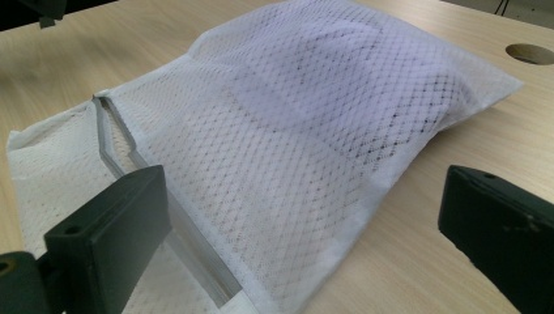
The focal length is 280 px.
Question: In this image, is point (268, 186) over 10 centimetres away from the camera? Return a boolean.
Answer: true

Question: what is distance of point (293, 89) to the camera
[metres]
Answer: Its depth is about 0.217 metres.

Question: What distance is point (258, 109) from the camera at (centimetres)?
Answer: 22.2 centimetres.

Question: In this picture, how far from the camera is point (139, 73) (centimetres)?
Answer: It's 32.4 centimetres away.

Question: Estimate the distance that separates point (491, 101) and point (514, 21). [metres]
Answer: Just about 0.245 metres.

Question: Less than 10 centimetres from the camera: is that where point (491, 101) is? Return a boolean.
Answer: false

